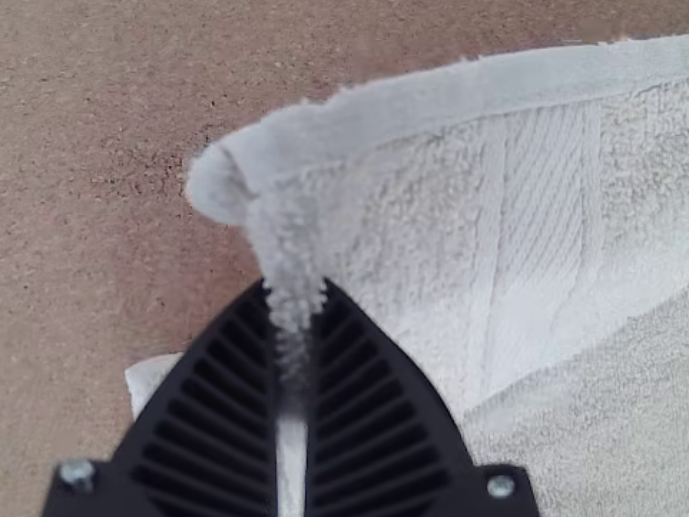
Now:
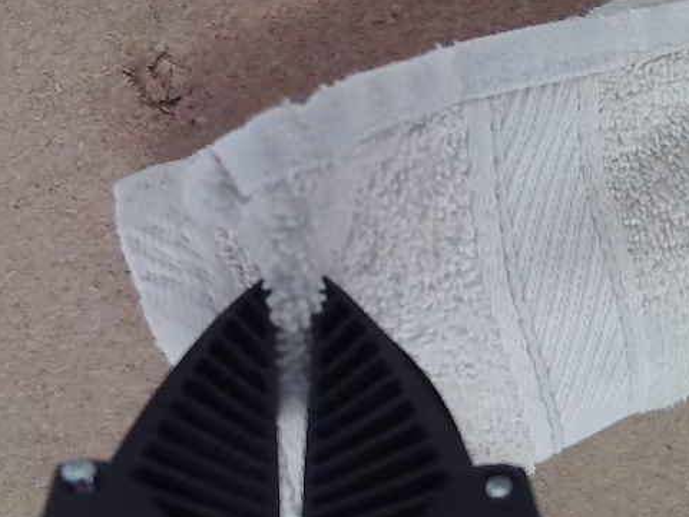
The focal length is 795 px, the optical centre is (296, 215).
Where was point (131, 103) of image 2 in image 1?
hidden
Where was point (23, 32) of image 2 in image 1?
[56, 352]
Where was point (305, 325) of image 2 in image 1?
moved
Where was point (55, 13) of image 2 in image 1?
[83, 341]
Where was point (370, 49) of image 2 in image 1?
hidden
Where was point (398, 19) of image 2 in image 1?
hidden
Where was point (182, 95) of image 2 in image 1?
hidden
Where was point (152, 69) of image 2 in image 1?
hidden
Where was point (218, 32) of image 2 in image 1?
hidden
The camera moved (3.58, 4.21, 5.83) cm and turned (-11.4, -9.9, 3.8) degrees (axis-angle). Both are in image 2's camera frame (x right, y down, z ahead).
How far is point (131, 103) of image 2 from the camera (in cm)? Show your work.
In image 1: hidden, so can't triangulate
Estimated depth ≈ 17.4 cm
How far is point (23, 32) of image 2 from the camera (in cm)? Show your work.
In image 1: (56, 352)
Lens distortion: too large to triangulate
Estimated depth ≈ 17.5 cm
